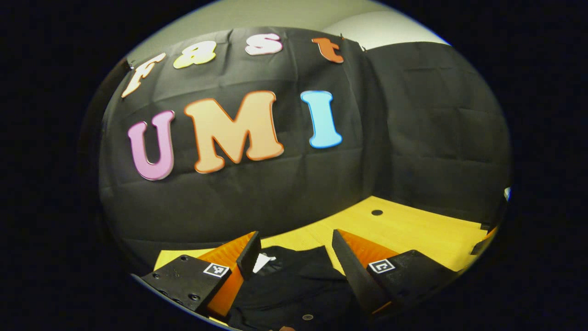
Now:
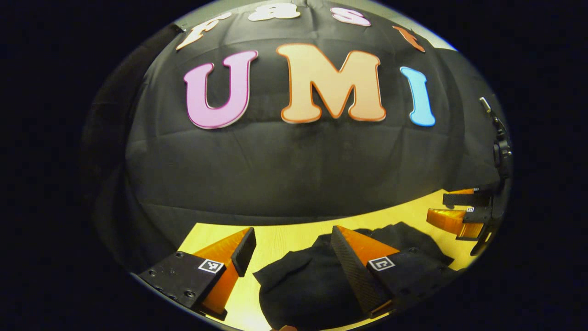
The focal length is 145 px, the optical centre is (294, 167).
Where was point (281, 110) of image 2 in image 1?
[194, 164]
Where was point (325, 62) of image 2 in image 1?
[222, 115]
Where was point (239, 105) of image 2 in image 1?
[167, 162]
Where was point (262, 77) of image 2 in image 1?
[180, 134]
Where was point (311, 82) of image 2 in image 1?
[212, 137]
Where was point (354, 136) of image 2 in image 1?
[254, 174]
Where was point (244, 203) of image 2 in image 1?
[189, 235]
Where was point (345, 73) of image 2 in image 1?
[240, 120]
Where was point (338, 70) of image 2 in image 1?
[233, 119]
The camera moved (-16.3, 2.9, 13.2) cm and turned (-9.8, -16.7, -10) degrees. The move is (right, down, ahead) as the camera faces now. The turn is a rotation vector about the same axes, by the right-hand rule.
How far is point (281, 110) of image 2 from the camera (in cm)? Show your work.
Same point in image 1: (194, 164)
Lens distortion: too large to triangulate
Depth: about 36.8 cm
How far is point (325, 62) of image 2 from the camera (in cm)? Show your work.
Same point in image 1: (222, 115)
Lens distortion: too large to triangulate
Depth: about 31.7 cm
